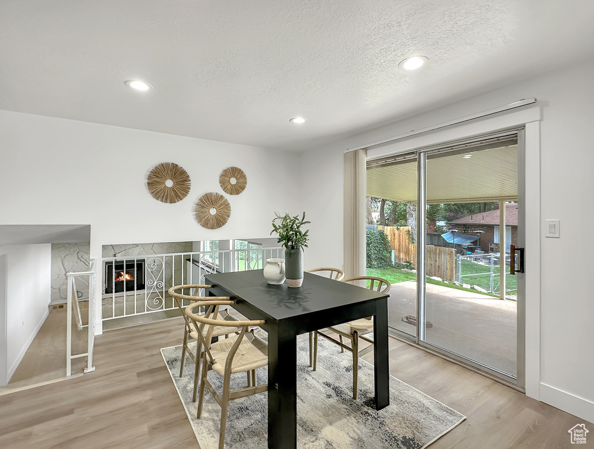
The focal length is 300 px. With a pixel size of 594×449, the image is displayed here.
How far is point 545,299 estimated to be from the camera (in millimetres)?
2170

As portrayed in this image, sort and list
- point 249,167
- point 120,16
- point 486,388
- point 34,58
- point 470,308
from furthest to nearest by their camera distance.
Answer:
1. point 249,167
2. point 470,308
3. point 486,388
4. point 34,58
5. point 120,16

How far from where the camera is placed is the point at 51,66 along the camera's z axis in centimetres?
205

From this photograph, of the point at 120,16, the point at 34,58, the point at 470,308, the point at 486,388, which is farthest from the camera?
the point at 470,308

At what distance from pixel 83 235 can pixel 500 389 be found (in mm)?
4529

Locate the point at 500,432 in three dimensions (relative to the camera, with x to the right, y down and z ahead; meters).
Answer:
(1.24, 1.27, 1.84)

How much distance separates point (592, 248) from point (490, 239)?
0.66 meters

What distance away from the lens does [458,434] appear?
71.6 inches

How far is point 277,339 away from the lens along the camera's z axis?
1581mm

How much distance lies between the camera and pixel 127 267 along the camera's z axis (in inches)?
248

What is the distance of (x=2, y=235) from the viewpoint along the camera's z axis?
310cm

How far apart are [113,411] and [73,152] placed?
8.74 ft

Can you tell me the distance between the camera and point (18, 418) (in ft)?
6.51

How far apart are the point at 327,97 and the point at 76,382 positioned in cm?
314

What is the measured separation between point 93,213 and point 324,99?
9.28 feet

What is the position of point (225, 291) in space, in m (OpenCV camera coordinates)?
(-0.53, 0.50, 2.24)

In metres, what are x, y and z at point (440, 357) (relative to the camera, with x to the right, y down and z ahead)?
(1.36, 1.26, 2.85)

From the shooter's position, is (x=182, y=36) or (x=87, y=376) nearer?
(x=182, y=36)

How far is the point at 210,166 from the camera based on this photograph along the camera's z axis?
4113 mm

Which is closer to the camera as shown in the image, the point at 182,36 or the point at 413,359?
the point at 182,36

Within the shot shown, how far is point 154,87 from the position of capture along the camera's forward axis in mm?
2402

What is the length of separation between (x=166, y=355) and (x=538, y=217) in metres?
3.35

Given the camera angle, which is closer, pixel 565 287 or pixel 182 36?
pixel 182 36
